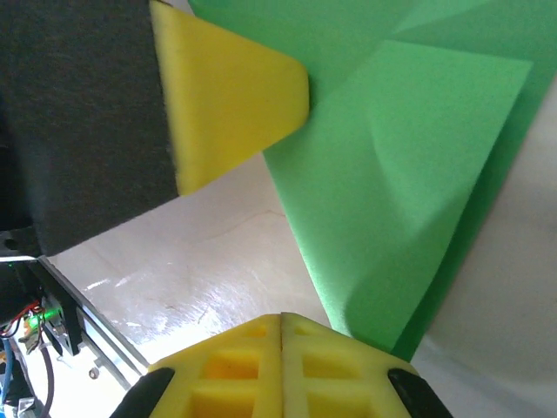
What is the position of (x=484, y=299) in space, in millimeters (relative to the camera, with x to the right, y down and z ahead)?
(47, 20, 77)

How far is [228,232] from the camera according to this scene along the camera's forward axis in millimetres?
130

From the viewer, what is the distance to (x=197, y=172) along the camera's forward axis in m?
0.07

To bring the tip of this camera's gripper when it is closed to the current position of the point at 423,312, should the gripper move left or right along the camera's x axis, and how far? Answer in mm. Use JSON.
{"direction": "right", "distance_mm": 36}

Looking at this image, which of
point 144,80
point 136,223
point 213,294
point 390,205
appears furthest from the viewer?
point 136,223

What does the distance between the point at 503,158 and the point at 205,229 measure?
105mm

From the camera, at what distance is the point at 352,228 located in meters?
0.09

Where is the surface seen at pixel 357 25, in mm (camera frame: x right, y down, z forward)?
(18, -42, 77)

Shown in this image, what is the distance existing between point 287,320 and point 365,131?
5.0 centimetres

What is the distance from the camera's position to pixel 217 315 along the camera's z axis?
153mm

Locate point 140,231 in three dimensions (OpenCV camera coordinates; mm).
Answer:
(-71, 11, 177)

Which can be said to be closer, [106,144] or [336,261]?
[106,144]

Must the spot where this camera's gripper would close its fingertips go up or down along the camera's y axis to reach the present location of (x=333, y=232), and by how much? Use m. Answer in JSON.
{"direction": "up", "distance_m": 0.027}

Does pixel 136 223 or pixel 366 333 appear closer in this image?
pixel 366 333

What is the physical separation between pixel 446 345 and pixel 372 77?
0.07m

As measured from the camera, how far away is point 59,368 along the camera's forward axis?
1.340 feet

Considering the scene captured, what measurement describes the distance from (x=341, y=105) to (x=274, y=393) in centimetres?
6.5

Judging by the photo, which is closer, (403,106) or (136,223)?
(403,106)

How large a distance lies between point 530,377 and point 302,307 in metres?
0.06

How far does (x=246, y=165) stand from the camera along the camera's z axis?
0.11 meters

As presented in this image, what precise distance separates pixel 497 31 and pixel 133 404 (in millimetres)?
90

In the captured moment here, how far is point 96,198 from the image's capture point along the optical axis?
0.07 metres

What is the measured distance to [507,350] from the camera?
7.7 cm

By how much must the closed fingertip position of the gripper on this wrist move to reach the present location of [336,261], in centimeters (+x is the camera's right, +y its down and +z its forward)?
(1.6, -1.8, 0.6)

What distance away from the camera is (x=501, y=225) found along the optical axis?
70 mm

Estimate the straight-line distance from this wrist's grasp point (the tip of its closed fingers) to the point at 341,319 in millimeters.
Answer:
21

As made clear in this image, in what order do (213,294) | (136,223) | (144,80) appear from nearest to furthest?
1. (144,80)
2. (213,294)
3. (136,223)
